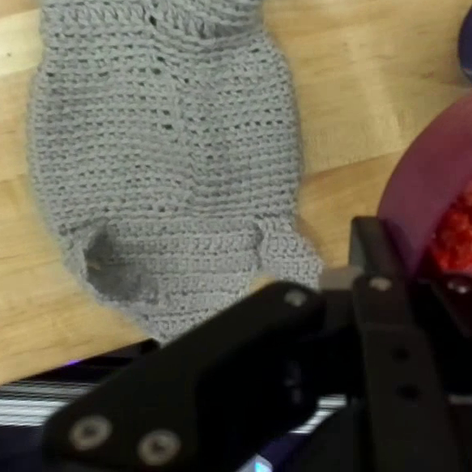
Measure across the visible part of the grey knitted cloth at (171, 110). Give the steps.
Physical span: about 13.7 cm
Opposite edges: (29, 117), (295, 105)
Span in the image = sqrt((295 - 29)^2 + (117 - 105)^2) = 266 px
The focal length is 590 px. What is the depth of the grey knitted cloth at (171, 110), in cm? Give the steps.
Distance from the camera = focal length * physical span / span in the image = 590 * 13.7 / 266 = 30.4 cm
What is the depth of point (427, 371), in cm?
9.0
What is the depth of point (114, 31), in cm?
29.4
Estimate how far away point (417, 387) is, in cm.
8.6
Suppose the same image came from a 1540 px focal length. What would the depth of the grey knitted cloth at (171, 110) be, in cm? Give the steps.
Distance from the camera = focal length * physical span / span in the image = 1540 * 13.7 / 266 = 79.3 cm
